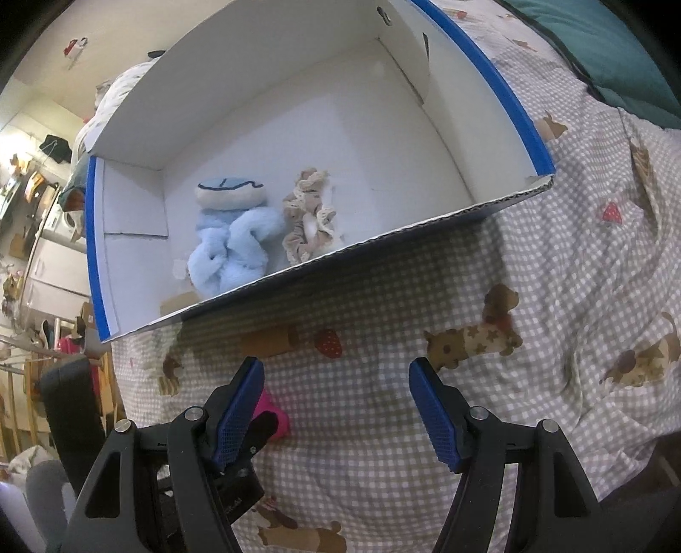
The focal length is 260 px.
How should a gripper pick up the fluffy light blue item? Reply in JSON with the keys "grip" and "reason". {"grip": "close gently around a thick fold and lift straight up", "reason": "it is soft and squashes easily"}
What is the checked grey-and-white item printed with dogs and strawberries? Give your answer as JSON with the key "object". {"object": "bed cover"}
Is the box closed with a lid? No, it's open.
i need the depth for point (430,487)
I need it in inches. 4.7
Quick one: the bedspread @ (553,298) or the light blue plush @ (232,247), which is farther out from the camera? light blue plush
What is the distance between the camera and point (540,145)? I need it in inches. 2.5
